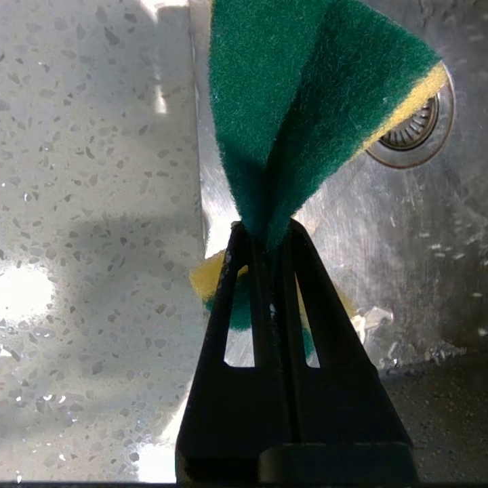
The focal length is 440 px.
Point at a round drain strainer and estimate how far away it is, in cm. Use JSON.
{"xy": [410, 143], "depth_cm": 44.0}
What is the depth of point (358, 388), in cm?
7.8
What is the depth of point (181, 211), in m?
0.16
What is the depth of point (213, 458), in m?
0.07
